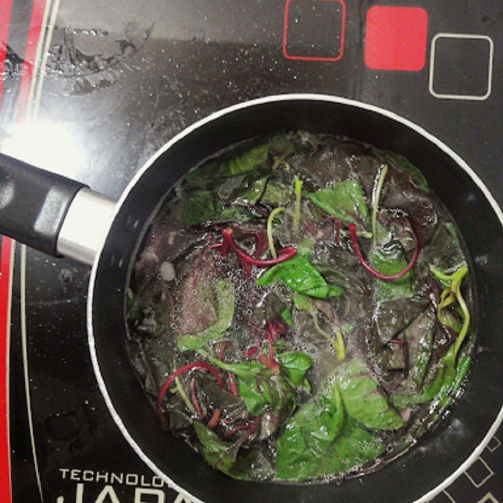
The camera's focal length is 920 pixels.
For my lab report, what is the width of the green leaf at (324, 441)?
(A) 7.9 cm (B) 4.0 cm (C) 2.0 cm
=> (B)
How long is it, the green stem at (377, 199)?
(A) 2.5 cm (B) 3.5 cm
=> (B)
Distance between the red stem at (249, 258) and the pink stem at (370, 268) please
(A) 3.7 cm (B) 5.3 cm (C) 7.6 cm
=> (B)
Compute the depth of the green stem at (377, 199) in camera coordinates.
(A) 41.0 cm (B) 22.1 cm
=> (A)
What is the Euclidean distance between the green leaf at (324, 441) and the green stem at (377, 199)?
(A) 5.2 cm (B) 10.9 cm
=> (B)
